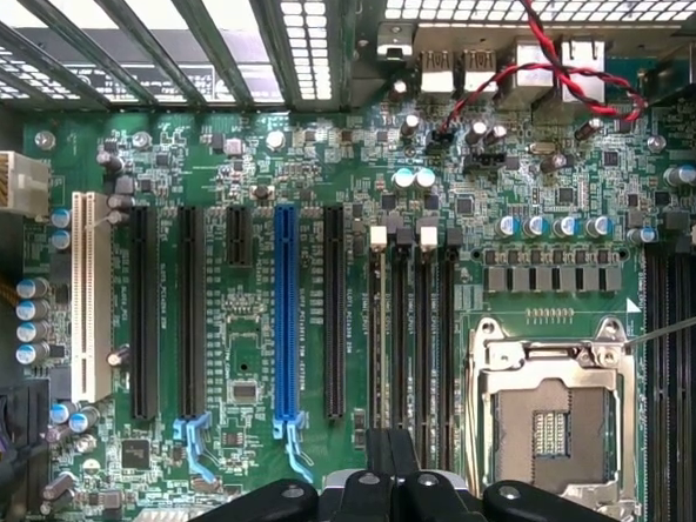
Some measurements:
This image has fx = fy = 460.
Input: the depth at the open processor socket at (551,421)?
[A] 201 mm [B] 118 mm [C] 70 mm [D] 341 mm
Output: A
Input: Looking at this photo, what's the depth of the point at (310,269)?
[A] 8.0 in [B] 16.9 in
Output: A
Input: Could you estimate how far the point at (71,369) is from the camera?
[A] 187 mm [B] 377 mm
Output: A
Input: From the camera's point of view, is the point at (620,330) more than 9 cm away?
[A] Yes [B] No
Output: A
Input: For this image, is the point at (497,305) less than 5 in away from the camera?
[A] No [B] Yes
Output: A
